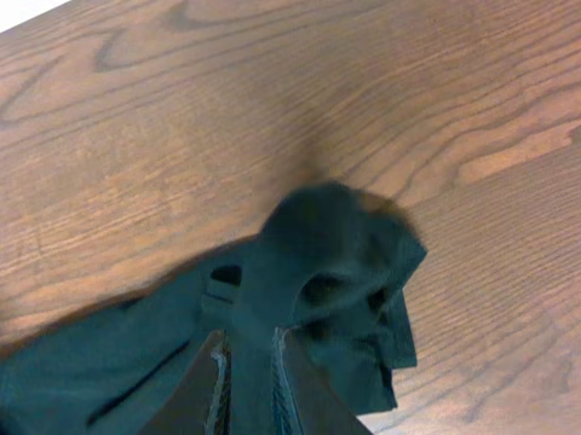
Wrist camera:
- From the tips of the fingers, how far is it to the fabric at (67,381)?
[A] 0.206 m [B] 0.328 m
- B
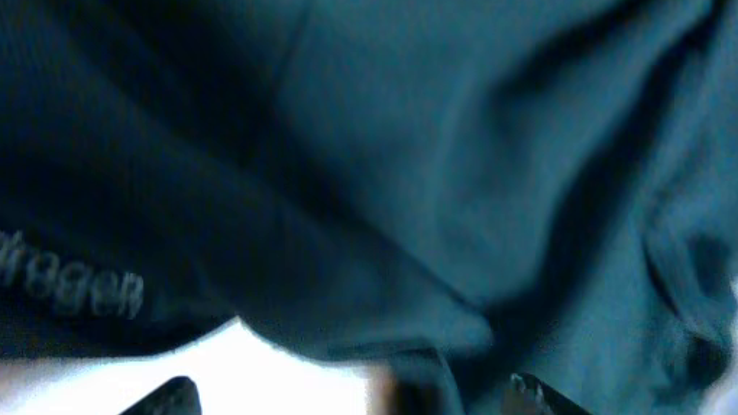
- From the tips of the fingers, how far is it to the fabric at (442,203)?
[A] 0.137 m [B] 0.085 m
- B
